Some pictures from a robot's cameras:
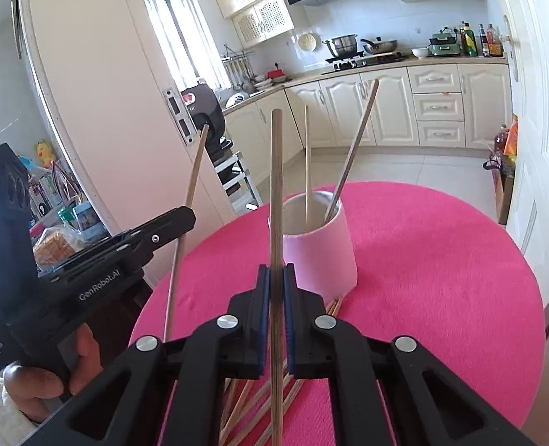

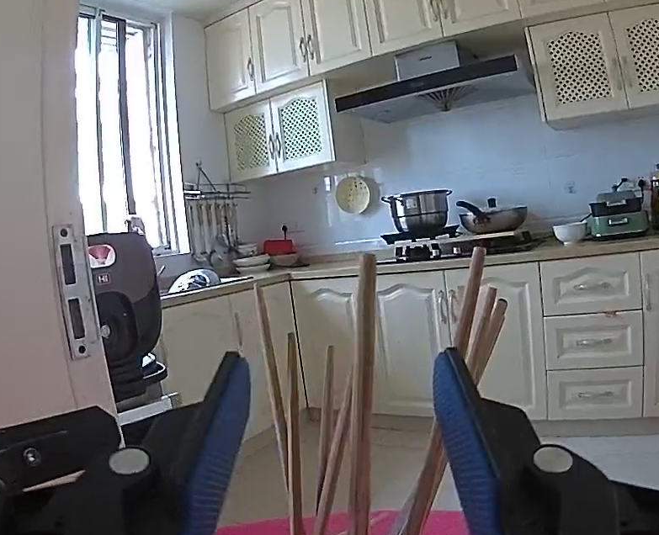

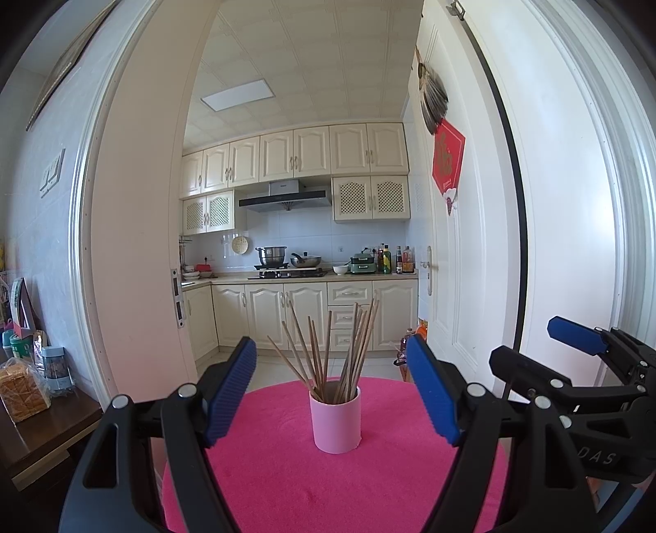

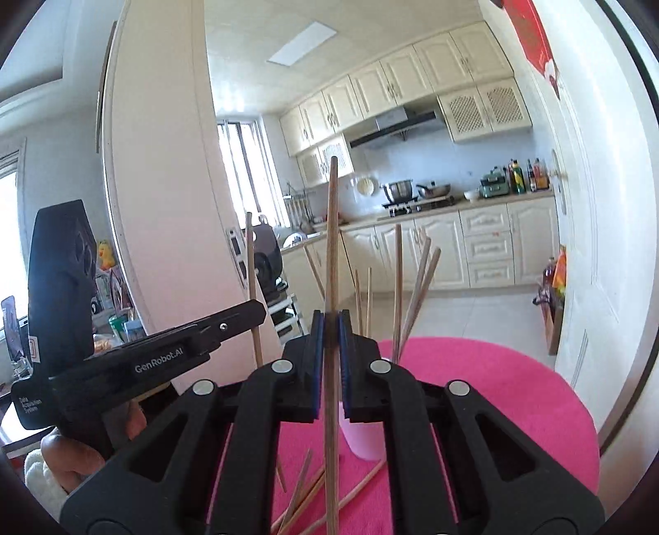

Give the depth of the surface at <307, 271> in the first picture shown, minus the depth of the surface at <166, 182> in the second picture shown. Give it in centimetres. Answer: -255.2 cm
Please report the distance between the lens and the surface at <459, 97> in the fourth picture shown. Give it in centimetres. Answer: 170.0 cm
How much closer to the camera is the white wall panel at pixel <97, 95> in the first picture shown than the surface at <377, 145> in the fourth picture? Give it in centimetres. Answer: 211.2 cm
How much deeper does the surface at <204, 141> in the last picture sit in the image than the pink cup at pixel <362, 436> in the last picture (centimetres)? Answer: 30.2 cm
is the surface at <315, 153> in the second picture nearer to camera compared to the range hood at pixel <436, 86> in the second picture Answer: no
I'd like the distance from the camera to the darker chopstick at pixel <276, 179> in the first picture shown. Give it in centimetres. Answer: 12.7 cm
